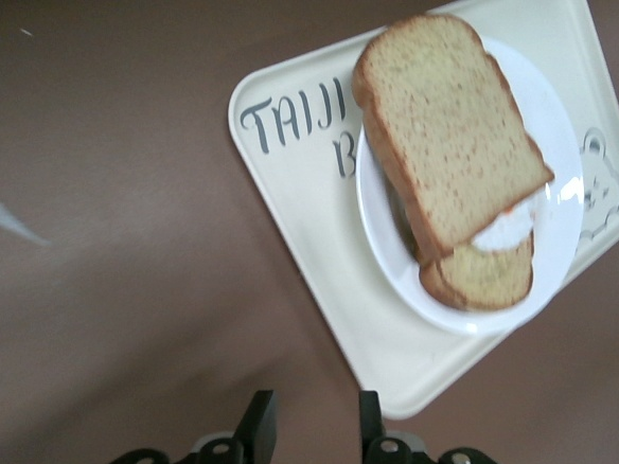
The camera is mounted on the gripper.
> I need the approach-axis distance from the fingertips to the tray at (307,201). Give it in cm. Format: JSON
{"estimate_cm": 13}
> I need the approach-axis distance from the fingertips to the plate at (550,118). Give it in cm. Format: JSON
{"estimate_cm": 19}
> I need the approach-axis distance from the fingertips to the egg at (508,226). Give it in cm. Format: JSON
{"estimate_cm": 16}
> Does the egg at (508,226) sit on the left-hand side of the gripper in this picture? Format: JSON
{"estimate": false}
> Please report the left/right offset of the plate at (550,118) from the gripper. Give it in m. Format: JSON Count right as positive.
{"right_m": 0.18}
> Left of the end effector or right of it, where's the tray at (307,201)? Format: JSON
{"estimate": "left"}
